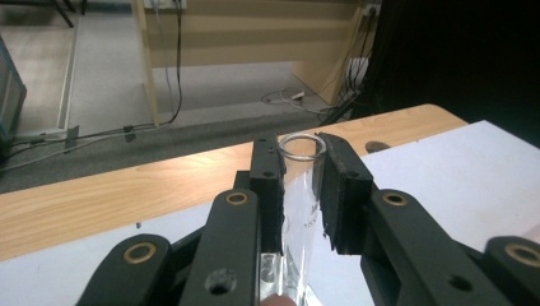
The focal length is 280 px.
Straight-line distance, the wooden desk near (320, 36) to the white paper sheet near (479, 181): 144.0 cm.
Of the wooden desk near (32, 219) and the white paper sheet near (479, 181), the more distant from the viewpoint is the white paper sheet.
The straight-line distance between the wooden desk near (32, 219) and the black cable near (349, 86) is 182.3 cm.
